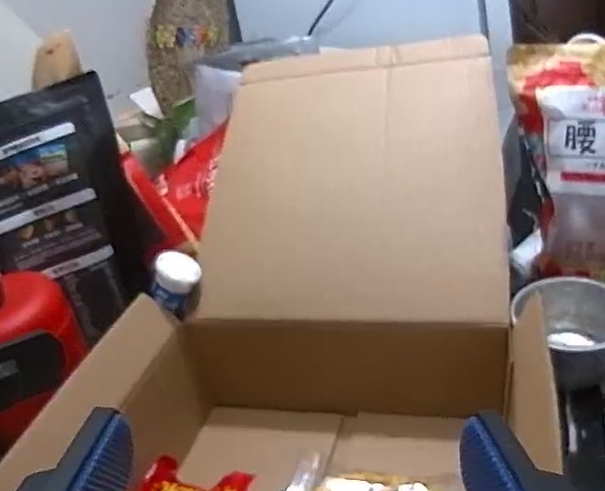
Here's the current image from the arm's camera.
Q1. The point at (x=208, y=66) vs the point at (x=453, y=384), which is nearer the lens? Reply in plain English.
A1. The point at (x=453, y=384) is nearer.

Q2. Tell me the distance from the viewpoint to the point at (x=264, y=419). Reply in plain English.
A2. 42.6 cm from the camera.

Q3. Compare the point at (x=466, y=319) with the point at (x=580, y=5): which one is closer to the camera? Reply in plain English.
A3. The point at (x=466, y=319) is nearer.

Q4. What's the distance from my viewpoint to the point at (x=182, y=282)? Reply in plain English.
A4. Looks like 40.3 cm.

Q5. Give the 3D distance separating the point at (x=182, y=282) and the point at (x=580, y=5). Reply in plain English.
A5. It comes to 374.9 cm.

